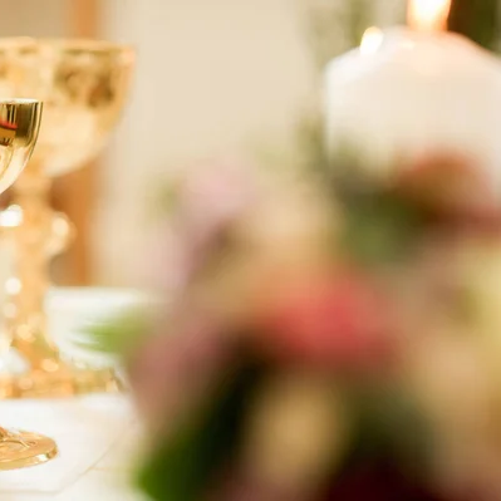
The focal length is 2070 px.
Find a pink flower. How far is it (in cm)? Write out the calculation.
Position in the image: (330, 323)
Opposite edges: (260, 318), (394, 325)
Span in pixels = sqrt((394 - 260)**2 + (325 - 318)**2) = 134 px
True span ~ 4.7 cm
Distance from the camera = focal length * true span / span in pixels = 2070 * 4.7 / 134 = 72.6 cm
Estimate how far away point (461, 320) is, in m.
0.716
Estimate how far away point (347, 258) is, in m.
0.729
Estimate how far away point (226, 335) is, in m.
0.734
